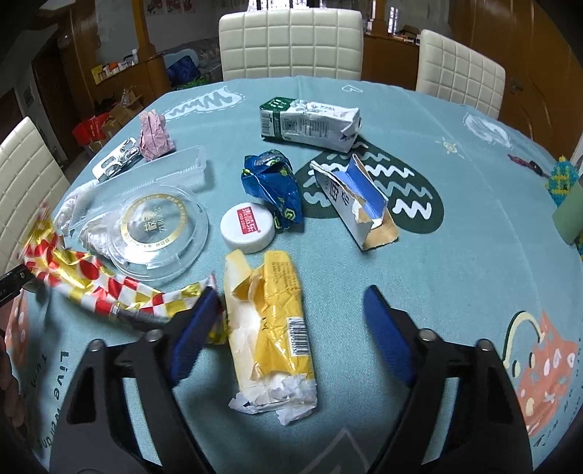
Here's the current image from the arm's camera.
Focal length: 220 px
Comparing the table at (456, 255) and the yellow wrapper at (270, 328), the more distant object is the table.
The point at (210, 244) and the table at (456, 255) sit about 19.3cm from each other.
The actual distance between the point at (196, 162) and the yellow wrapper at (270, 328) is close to 19.1cm.
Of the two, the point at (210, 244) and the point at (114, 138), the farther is the point at (114, 138).
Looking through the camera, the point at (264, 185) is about 14.2cm away.
